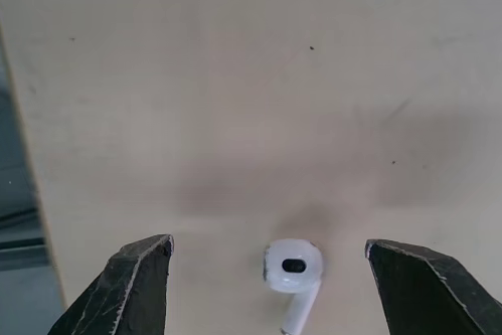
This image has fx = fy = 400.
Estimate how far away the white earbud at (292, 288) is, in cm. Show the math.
Real size ≈ 1.3 cm
Opposite edges: (271, 288), (318, 288)
Size in pixels = 318 - 271 = 47 px
Depth = focal length * real size / size in pixels = 400 * 1.3 / 47 = 11.1 cm
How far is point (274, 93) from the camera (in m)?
0.098
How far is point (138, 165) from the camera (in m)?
0.103
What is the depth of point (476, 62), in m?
0.096
